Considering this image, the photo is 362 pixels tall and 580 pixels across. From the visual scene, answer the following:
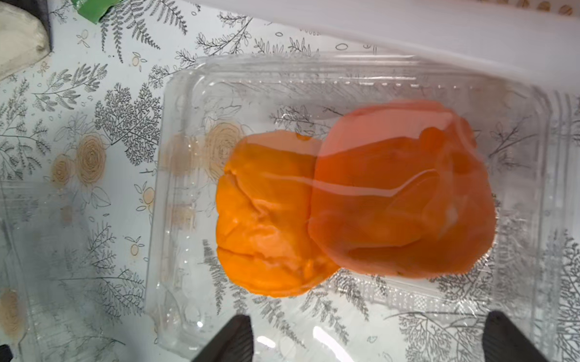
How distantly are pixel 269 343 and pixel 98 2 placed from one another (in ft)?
0.954

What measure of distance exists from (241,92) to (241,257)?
0.117 m

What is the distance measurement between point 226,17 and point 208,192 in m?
0.117

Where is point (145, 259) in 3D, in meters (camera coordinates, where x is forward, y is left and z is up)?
(0.287, 0.105, -0.054)

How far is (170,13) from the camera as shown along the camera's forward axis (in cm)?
26.8

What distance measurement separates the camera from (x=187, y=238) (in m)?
0.263

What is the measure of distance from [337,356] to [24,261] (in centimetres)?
32.5

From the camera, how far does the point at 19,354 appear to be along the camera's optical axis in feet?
1.253

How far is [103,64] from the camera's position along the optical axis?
31.3 cm

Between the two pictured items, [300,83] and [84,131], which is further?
[84,131]

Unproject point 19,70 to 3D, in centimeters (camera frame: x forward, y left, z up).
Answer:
(38.3, 26.1, 10.6)

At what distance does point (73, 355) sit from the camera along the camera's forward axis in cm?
33.6

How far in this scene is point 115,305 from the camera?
30.7 centimetres

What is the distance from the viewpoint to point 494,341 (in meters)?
0.086

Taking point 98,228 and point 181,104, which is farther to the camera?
point 98,228

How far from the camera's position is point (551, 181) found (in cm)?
13.2

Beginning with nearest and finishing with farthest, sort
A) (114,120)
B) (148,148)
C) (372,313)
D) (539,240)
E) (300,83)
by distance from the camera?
(539,240) → (372,313) → (300,83) → (148,148) → (114,120)

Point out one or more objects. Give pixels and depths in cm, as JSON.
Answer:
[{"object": "lidded container", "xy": [524, 154], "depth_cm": 13.8}, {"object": "basket", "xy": [347, 4], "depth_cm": 7.8}]
